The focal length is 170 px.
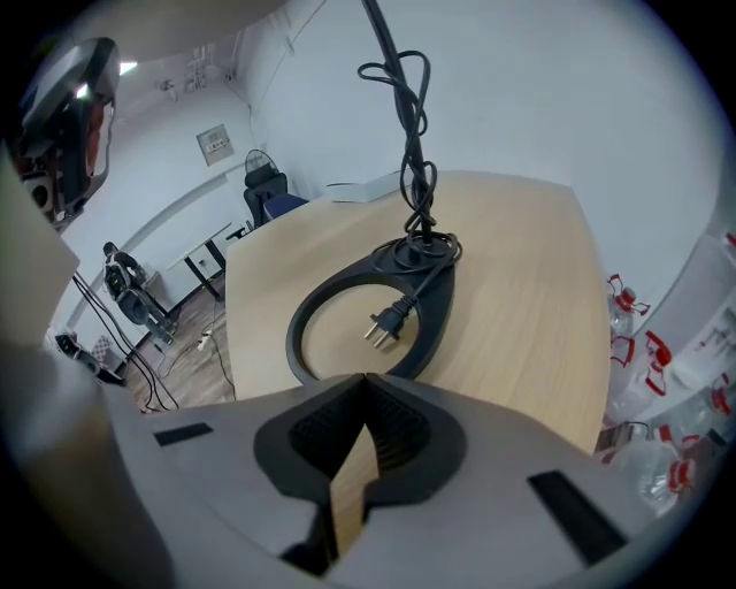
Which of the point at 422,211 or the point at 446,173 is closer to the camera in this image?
the point at 422,211

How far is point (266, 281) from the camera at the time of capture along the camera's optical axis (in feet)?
0.961

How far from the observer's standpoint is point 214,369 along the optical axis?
1107 mm

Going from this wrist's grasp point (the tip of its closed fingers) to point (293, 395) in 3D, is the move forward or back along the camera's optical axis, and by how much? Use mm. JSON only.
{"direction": "back", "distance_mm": 32}

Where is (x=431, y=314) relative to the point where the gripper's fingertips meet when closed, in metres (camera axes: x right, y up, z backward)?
(0.063, 0.033, -0.040)

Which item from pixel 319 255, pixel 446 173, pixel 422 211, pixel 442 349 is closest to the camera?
pixel 442 349

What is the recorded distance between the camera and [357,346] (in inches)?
6.15

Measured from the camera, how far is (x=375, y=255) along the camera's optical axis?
0.719 feet

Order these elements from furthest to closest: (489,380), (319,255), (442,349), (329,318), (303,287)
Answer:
(319,255), (303,287), (329,318), (442,349), (489,380)

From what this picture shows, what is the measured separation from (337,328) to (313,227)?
14.38 inches

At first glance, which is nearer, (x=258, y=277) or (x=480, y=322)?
(x=480, y=322)

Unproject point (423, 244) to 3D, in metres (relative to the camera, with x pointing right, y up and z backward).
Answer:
(0.069, 0.058, -0.204)

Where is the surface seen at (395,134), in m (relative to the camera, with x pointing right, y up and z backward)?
(0.152, 0.891, -0.775)

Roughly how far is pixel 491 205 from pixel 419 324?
1.182 ft

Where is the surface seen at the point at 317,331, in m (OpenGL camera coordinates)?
(-0.054, -0.043, -0.180)

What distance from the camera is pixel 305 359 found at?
0.518ft

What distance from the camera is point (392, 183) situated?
0.518 meters

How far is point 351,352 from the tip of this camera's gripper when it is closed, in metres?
0.048

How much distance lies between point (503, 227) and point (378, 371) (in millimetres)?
305

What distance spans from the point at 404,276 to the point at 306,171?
6.879ft

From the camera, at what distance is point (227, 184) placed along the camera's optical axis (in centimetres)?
200.5

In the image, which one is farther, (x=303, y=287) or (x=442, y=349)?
(x=303, y=287)

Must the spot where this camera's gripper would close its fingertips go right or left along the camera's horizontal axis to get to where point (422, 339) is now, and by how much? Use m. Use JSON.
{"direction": "right", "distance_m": 0.050}

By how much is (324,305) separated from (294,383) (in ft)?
0.311

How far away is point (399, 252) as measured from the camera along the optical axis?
212 mm

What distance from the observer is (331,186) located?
569 millimetres

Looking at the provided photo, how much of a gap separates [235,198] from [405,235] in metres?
3.227
